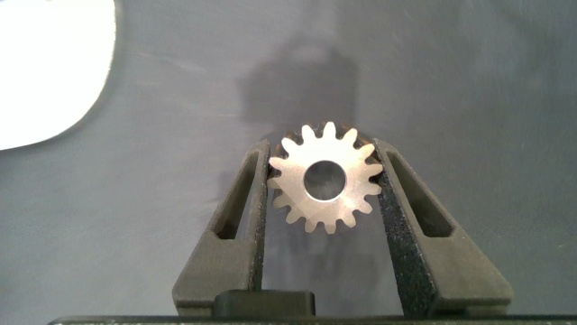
How far from the camera would you say the point at x=434, y=95 is? -> Roughly 0.152 metres.
Estimate how far from the lens the point at x=373, y=247 is. -> Roughly 0.177 metres.
Checking: how far is the disc located at x=45, y=73 from my camera right now? -> Roughly 0.149 metres.
Out of the point at x=409, y=248 and the point at x=282, y=269, which is closer in? -> The point at x=409, y=248.
